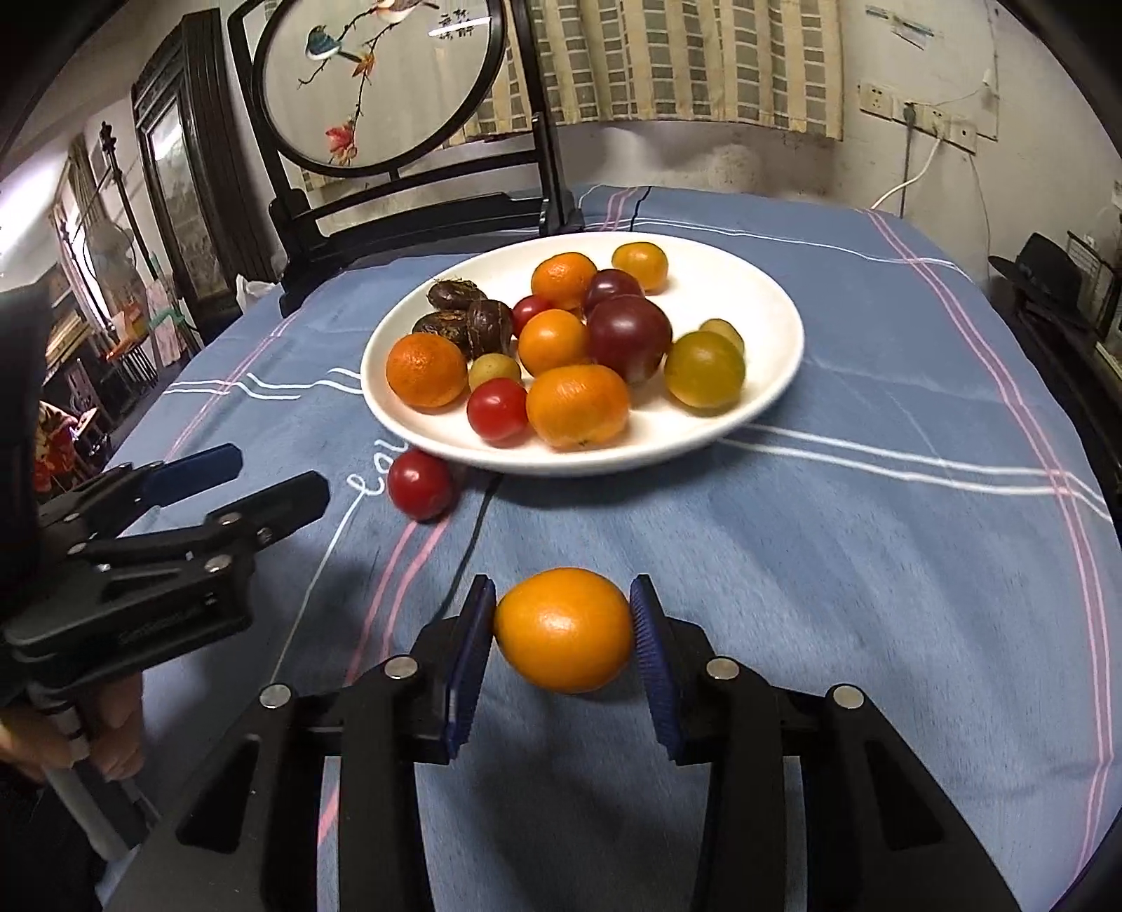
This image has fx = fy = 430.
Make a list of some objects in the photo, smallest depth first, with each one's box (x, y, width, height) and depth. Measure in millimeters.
red cherry tomato: [387, 449, 67, 73], 177 mm
dark purple plum: [587, 295, 85, 89], 177 mm
green round fruit: [663, 331, 83, 79], 178 mm
red cherry tomato: [466, 377, 63, 67], 187 mm
green round fruit: [468, 353, 54, 38], 209 mm
red cherry tomato: [513, 295, 42, 42], 244 mm
white plate: [360, 232, 444, 244], 271 mm

